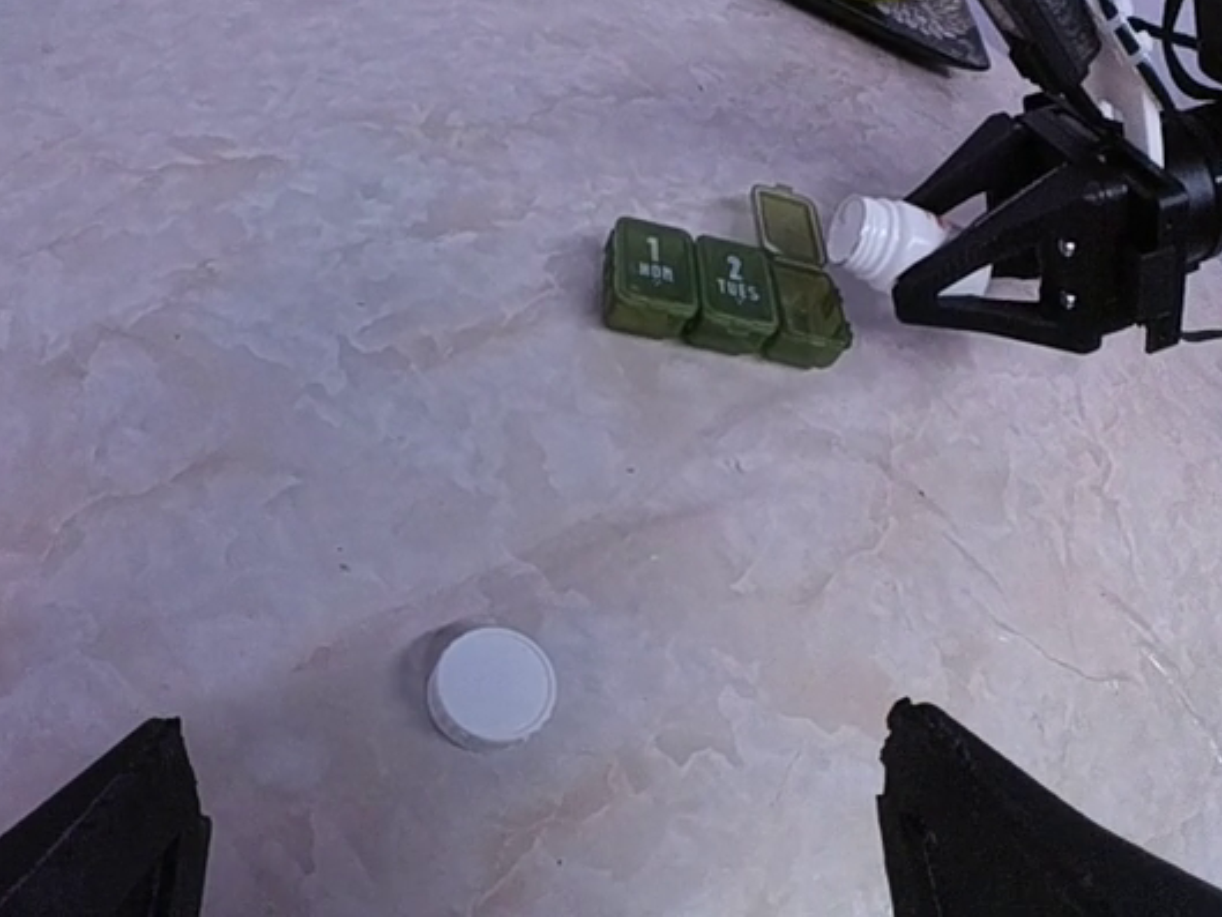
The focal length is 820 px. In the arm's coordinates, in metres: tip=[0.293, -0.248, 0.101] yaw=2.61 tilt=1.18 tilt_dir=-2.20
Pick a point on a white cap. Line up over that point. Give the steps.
White cap: pixel (493, 684)
Where the gripper would land: (448, 850)
Gap right in the picture: about 0.008 m
Gap up in the picture: about 0.038 m
Picture right, in the arm's axes = (cos(yaw), sin(yaw)) = (cos(2.61), sin(2.61)) = (-0.862, 0.507)
Picture up, in the arm's axes = (-sin(yaw), cos(yaw)) = (-0.507, -0.862)
Move = gap right * picture right + gap up * picture up = 0.008 * (-0.862, 0.507) + 0.038 * (-0.507, -0.862) = (-0.026, -0.029) m
Goal = tip + move = (0.293, -0.248) + (-0.026, -0.029) = (0.267, -0.277) m
Distance to move = sqrt((-0.026)^2 + (-0.029)^2) = 0.039 m
Already lined up (within 0.02 m)? 0.039 >= 0.02, so no
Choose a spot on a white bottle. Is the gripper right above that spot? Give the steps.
White bottle: pixel (878, 234)
Where the gripper would land: (448, 850)
Gap right in the picture: about 0.127 m
Gap up in the picture: about 0.173 m
Picture right, in the arm's axes = (cos(yaw), sin(yaw)) = (cos(2.61), sin(2.61)) = (-0.862, 0.507)
Picture up, in the arm's axes = (-sin(yaw), cos(yaw)) = (-0.507, -0.862)
Move = gap right * picture right + gap up * picture up = 0.127 * (-0.862, 0.507) + 0.173 * (-0.507, -0.862) = (-0.197, -0.085) m
Goal = tip + move = (0.293, -0.248) + (-0.197, -0.085) = (0.096, -0.333) m
Distance to move = sqrt((-0.197)^2 + (-0.085)^2) = 0.215 m
Lined up (within 0.02 m)? 0.215 >= 0.02, so no
